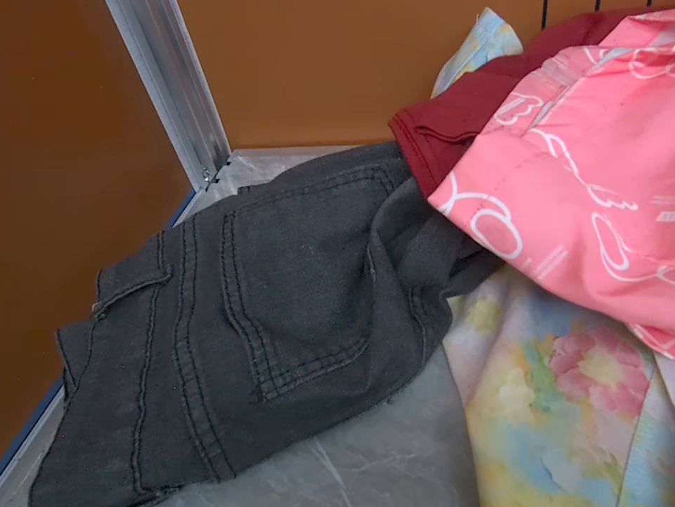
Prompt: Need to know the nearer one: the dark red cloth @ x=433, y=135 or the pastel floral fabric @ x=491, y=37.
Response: the dark red cloth

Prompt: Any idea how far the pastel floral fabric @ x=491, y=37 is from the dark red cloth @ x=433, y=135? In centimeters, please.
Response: 10.5 cm

